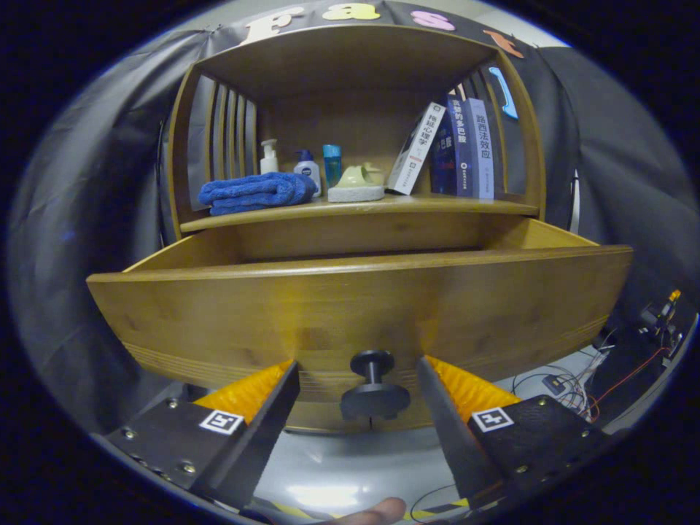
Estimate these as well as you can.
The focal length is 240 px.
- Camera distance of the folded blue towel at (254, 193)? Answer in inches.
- 12.7 inches.
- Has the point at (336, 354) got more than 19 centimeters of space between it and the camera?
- No.
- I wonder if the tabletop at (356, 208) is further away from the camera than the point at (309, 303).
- Yes.
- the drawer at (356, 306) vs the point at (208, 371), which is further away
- The point at (208, 371).
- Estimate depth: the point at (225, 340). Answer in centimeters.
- 14.2 centimeters.
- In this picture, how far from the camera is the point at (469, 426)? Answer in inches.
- 2.4 inches.
